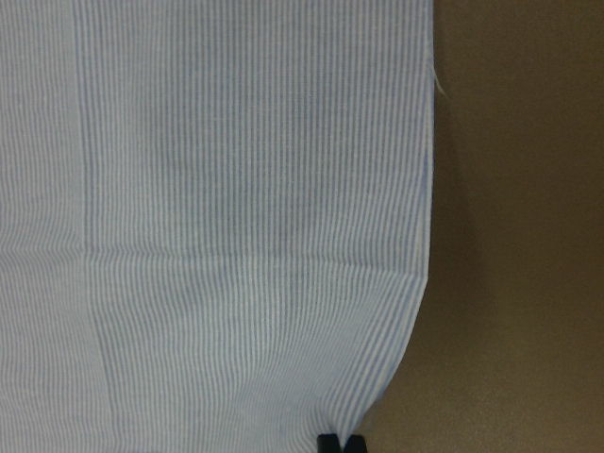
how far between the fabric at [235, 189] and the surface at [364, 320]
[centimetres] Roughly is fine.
8 centimetres

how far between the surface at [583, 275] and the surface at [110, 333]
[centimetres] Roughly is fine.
21 centimetres

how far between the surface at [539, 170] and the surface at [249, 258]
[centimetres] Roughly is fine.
13 centimetres

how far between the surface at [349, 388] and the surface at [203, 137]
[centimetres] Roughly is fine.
12 centimetres

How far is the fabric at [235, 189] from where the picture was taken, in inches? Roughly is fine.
8 inches

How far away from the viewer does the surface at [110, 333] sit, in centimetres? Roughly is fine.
21 centimetres

